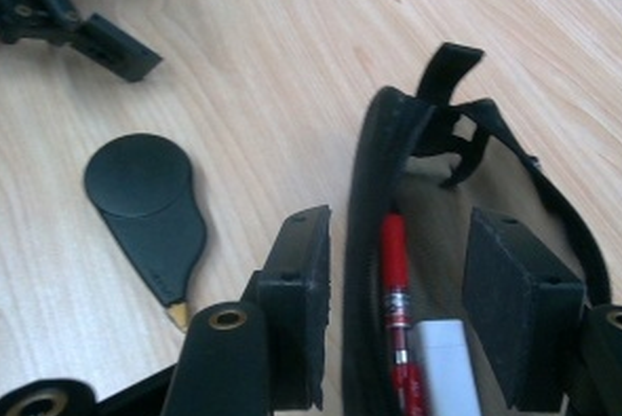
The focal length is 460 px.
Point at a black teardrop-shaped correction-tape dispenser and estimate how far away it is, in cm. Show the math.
Pixel: (138, 174)
Endpoints: (125, 250), (196, 204)
Span in the image = √((196 - 125)² + (250 - 204)²) = 85 px
Physical span ≈ 3.7 cm
Distance from the camera = focal length · physical span / span in the image = 460 · 3.7 / 85 = 20.0 cm
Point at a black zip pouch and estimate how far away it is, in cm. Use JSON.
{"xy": [445, 165], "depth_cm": 25.9}
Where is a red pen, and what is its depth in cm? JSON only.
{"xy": [405, 368], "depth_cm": 18.3}
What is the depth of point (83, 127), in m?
0.243
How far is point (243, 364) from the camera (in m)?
0.061
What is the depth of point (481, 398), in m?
0.203
